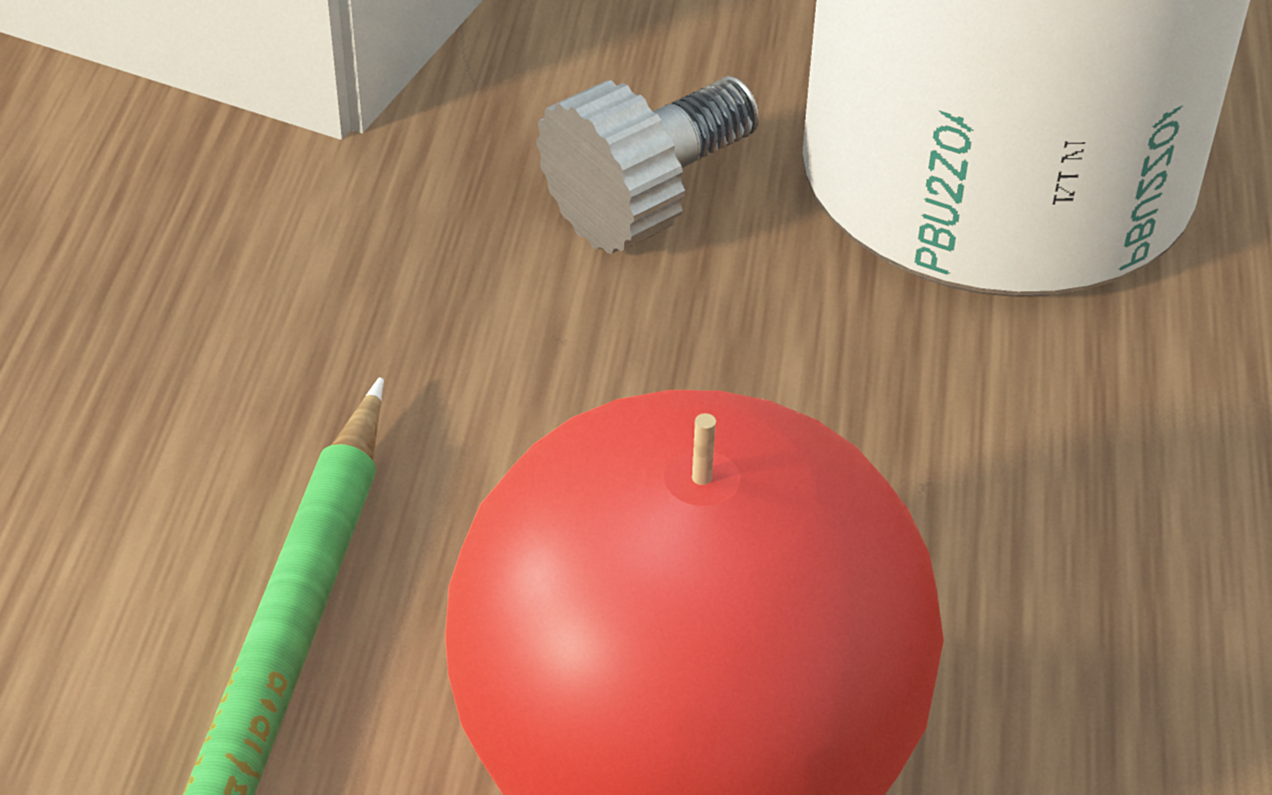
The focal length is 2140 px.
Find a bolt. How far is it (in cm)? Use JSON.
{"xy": [634, 155], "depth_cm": 37.1}
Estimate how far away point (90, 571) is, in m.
0.335
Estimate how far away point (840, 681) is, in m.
0.261
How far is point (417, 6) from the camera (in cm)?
41.8
